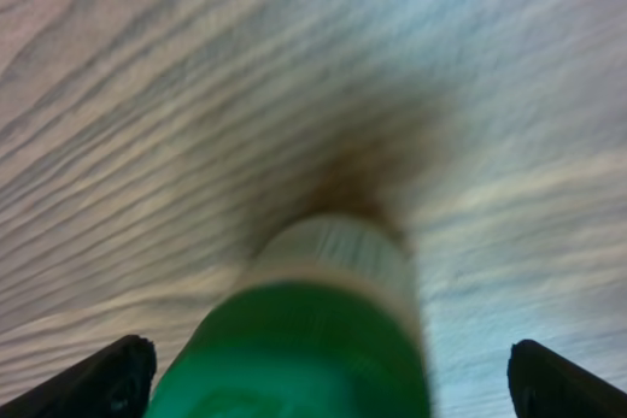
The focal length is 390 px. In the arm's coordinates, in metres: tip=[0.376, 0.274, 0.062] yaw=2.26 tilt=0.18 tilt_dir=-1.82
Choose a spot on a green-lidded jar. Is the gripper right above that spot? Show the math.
Green-lidded jar: at (298, 361)
Where the gripper would land: (338, 358)
Gap right in the image ≈ -0.006 m
Gap up in the image ≈ 0.010 m
Image right, in the arm's axes = (cos(yaw), sin(yaw)) = (cos(2.26), sin(2.26)) = (-0.636, 0.772)
Image up, in the arm's axes = (-sin(yaw), cos(yaw)) = (-0.772, -0.636)
Move = gap right * image right + gap up * image up = -0.006 * (-0.636, 0.772) + 0.010 * (-0.772, -0.636) = (-0.004, -0.011) m
New position = tip + move = (0.376, 0.274) + (-0.004, -0.011) = (0.372, 0.263) m
Length of the move = sqrt((-0.004)^2 + (-0.011)^2) = 0.012 m
Lined up (within 0.02 m)? 0.012 < 0.02, so yes
